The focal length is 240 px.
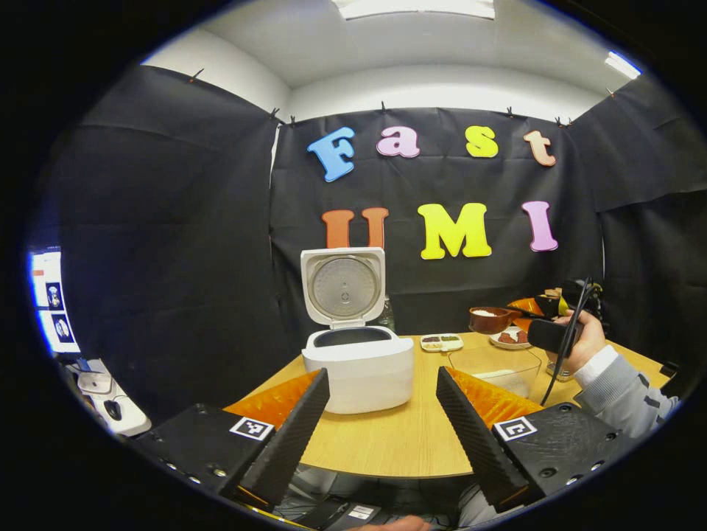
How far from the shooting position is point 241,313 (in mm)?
900

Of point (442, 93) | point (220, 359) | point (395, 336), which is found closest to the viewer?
point (395, 336)

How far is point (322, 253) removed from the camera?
23.41 inches

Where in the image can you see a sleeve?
(621, 394)

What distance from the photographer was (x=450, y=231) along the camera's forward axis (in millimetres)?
964

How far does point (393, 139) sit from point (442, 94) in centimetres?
54.5

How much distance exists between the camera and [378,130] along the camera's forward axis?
104.4 cm

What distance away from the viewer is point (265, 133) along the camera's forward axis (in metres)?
1.018

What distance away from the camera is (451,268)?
3.161 ft

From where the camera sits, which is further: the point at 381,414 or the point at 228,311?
the point at 228,311

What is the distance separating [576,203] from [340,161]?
3.980 ft

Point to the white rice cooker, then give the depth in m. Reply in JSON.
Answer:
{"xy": [358, 365], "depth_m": 0.362}

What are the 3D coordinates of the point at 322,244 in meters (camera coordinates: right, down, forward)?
(-0.143, -0.109, 1.079)

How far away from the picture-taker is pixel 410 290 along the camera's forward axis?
100.8 cm

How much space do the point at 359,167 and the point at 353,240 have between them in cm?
41.8

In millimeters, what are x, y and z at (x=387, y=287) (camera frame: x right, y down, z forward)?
(151, 110, 1030)

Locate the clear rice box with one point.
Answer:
[504,366]

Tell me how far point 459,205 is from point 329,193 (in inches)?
24.18

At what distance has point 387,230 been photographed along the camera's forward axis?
1.038 meters
